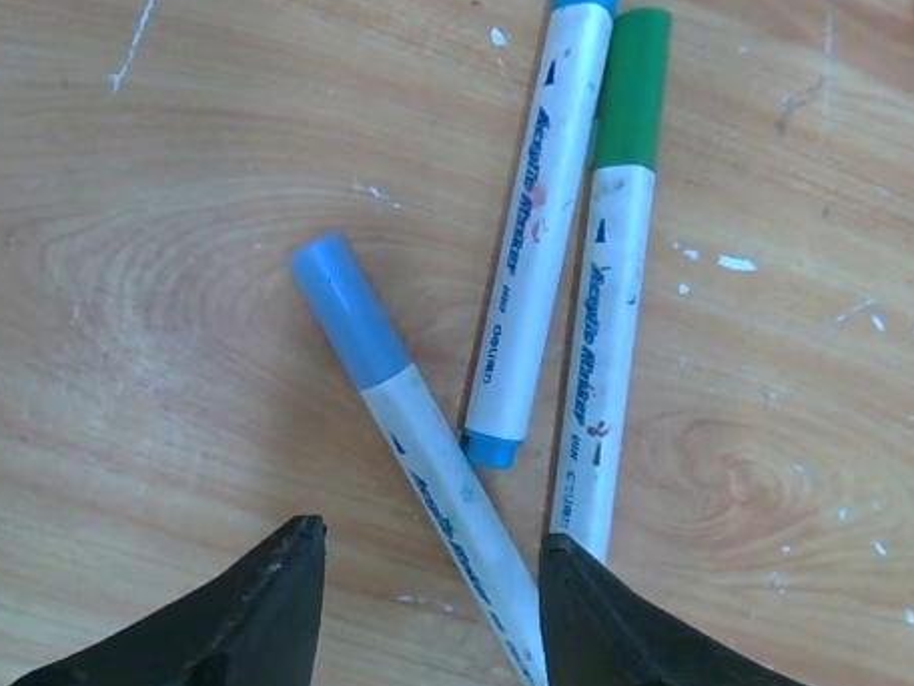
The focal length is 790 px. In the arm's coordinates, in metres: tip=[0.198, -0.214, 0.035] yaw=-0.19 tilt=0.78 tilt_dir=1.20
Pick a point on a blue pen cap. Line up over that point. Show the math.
Blue pen cap: at (333, 283)
Going straight down, the gripper lands at: (412, 522)
Gap right in the image ≈ -0.018 m
Gap up in the image ≈ 0.050 m
Image right, in the arm's axes = (cos(yaw), sin(yaw)) = (cos(-0.19), sin(-0.19)) = (0.982, -0.189)
Image up, in the arm's axes = (-sin(yaw), cos(yaw)) = (0.189, 0.982)
Move = gap right * image right + gap up * image up = -0.018 * (0.982, -0.189) + 0.050 * (0.189, 0.982) = (-0.008, 0.053) m
Target = tip + move = (0.198, -0.214) + (-0.008, 0.053) = (0.190, -0.161) m
Distance to move = sqrt((-0.008)^2 + 0.053^2) = 0.054 m
Lined up to begin with (within 0.02 m)? 0.054 >= 0.02, so no
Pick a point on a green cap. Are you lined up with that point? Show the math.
Green cap: at (632, 91)
Going straight down, the gripper lands at: (412, 522)
Gap right in the image ≈ 0.041 m
Gap up in the image ≈ 0.089 m
Image right, in the arm's axes = (cos(yaw), sin(yaw)) = (cos(-0.19), sin(-0.19)) = (0.982, -0.189)
Image up, in the arm's axes = (-sin(yaw), cos(yaw)) = (0.189, 0.982)
Move = gap right * image right + gap up * image up = 0.041 * (0.982, -0.189) + 0.089 * (0.189, 0.982) = (0.057, 0.080) m
Target = tip + move = (0.198, -0.214) + (0.057, 0.080) = (0.255, -0.134) m
Distance to move = sqrt(0.057^2 + 0.080^2) = 0.098 m
Lined up (within 0.02 m)? 0.098 >= 0.02, so no
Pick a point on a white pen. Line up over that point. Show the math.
White pen: at (369, 348)
Going straight down, the gripper lands at: (412, 522)
Gap right in the image ≈ -0.011 m
Gap up in the image ≈ 0.038 m
Image right, in the arm's axes = (cos(yaw), sin(yaw)) = (cos(-0.19), sin(-0.19)) = (0.982, -0.189)
Image up, in the arm's axes = (-sin(yaw), cos(yaw)) = (0.189, 0.982)
Move = gap right * image right + gap up * image up = -0.011 * (0.982, -0.189) + 0.038 * (0.189, 0.982) = (-0.004, 0.039) m
Target = tip + move = (0.198, -0.214) + (-0.004, 0.039) = (0.194, -0.175) m
Distance to move = sqrt((-0.004)^2 + 0.039^2) = 0.039 m
Lined up to begin with (within 0.02 m)? 0.039 >= 0.02, so no
